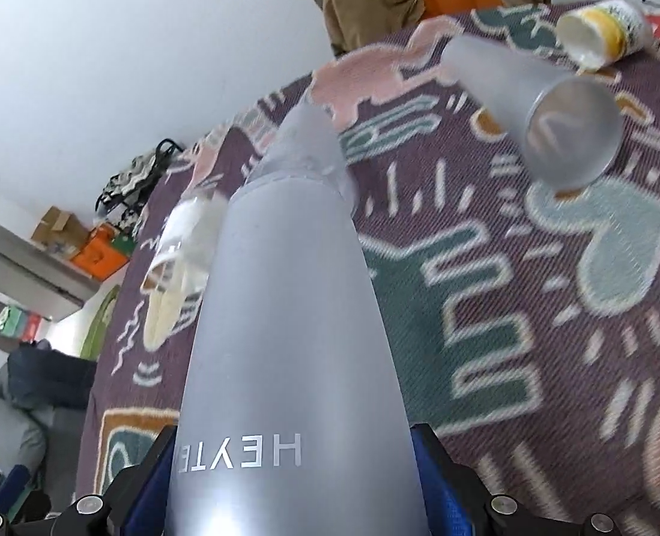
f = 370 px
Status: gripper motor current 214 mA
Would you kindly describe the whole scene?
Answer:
A large grey object with lettering on it fills the middle of the view, between the dark and blue parts of a gripper. Behind it, a frosted container and some white containers lie on a purple cloth with green, pink and pale designs. A pale wall, cardboard boxes and an orange item can be seen in the background.
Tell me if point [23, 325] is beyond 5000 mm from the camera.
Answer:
No.
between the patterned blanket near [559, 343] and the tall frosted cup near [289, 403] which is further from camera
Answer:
The patterned blanket.
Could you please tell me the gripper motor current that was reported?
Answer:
It was 214 mA.
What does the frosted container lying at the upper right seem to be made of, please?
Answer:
It seems to be made of translucent plastic.
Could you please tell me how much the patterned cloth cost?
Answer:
I'm sorry, but the photo doesn't show what the cloth cost.
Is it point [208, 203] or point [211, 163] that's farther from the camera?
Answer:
Point [211, 163].
